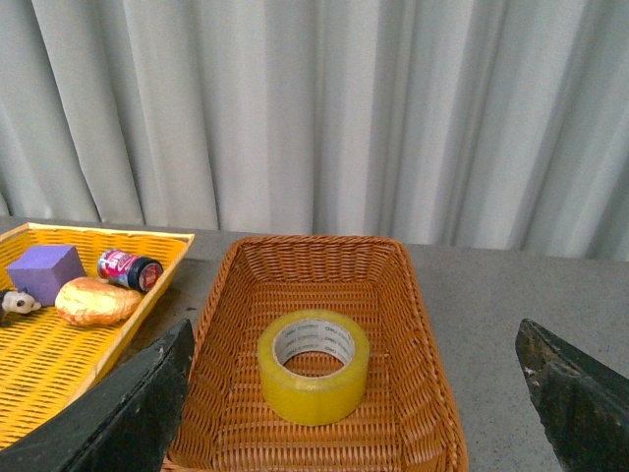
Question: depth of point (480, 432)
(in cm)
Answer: 37.2 cm

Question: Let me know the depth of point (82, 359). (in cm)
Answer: 43.9 cm

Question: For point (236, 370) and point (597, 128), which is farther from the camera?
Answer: Point (597, 128)

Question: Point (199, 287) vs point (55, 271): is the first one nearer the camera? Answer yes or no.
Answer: No

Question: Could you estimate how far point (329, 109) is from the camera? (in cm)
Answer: 60.7 cm

